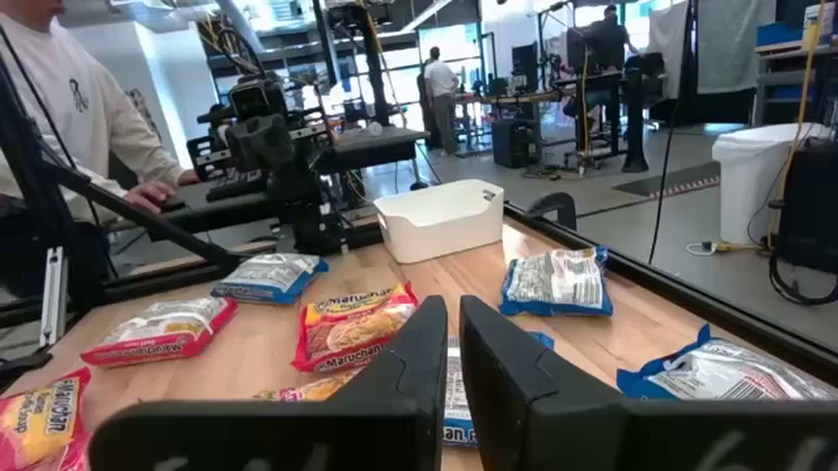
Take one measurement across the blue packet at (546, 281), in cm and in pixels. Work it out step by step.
Actual size ~ 10.7 cm
Opposite edges: (502, 282), (603, 280)
Size in pixels = sqrt((603 - 502)**2 + (282 - 280)**2) = 101 px
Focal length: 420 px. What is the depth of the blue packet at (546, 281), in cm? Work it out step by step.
Depth = focal length * actual size / size in pixels = 420 * 10.7 / 101 = 44.5 cm
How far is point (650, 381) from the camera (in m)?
0.285
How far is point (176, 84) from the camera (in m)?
4.690
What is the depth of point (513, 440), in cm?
7.0
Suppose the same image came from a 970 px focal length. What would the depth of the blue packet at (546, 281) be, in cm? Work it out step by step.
Depth = focal length * actual size / size in pixels = 970 * 10.7 / 101 = 102.8 cm
